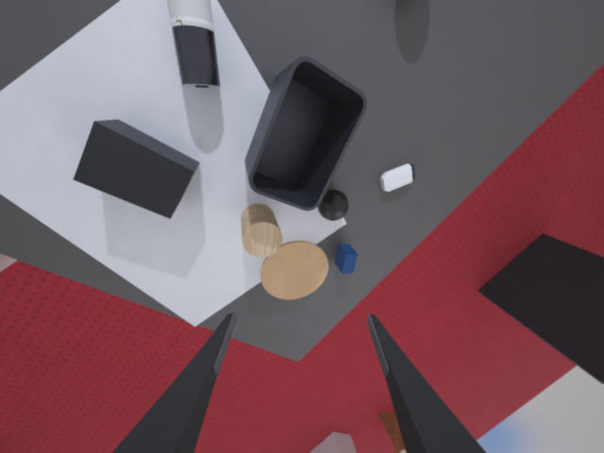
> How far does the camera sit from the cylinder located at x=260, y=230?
24.8 centimetres.
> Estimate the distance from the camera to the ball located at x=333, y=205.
28.0 centimetres.
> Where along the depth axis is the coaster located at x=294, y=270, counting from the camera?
34.8 centimetres.
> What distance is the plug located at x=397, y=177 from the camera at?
31.6 centimetres.
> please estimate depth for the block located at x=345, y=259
33.3 centimetres.
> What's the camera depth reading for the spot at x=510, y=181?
128.2 centimetres.
